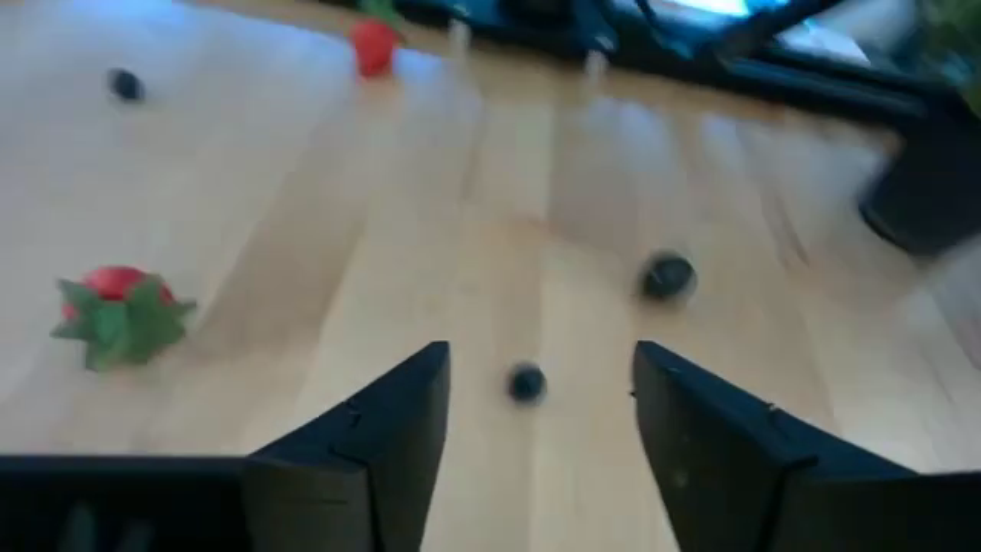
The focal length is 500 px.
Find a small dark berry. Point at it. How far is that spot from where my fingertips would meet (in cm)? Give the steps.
Where the fingertips would meet: pixel (541, 367), depth ≈ 11.0 cm
Small dark berry: pixel (524, 385), depth ≈ 20.3 cm
Ahead = object depth - fingertip depth = 20.3 - 11.0 = 9.3 cm
Right of the fingertips ≈ 0.2 cm
Down from the fingertips ≈ 2.4 cm
Total distance = √(ahead² + right² + down²) = √(9.3² + 0.2² + 2.4²) = 9.6 cm
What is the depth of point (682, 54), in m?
0.39
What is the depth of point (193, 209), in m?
0.24
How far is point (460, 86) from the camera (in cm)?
34.5
